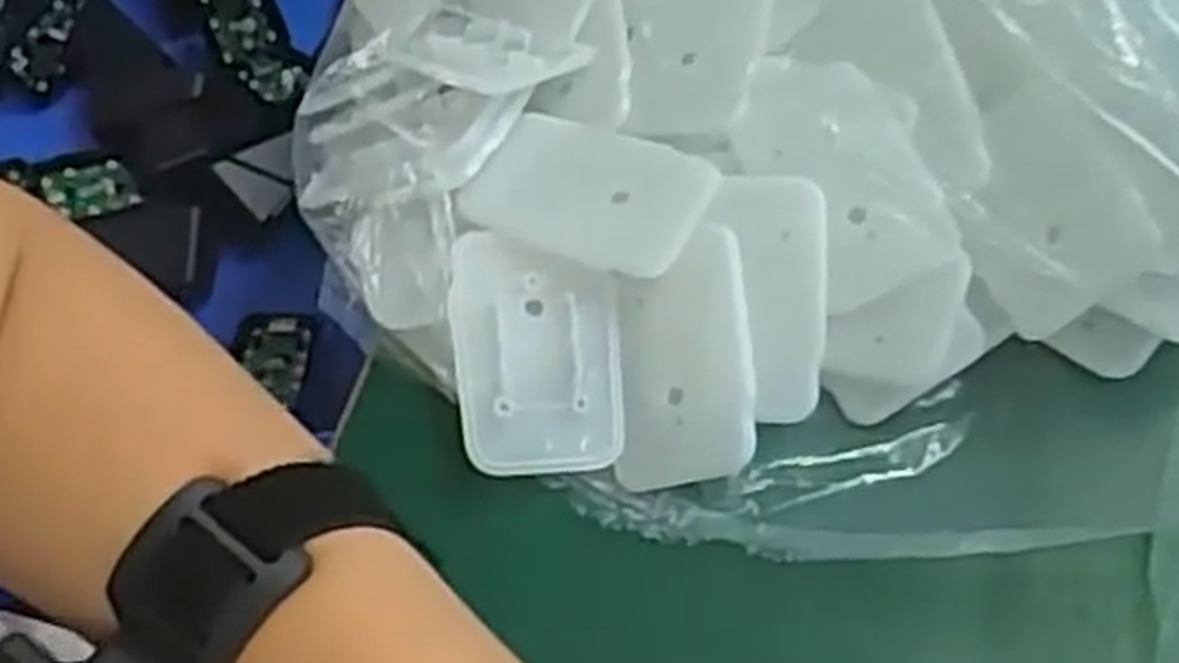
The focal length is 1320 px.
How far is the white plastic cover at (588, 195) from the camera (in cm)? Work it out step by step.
Edges: (486, 161), (694, 232)
Real size ~ 6.1 cm
Apparent size = sqrt((694 - 486)**2 + (232 - 161)**2) = 220 px
Distance = focal length * real size / apparent size = 1320 * 6.1 / 220 = 36.6 cm
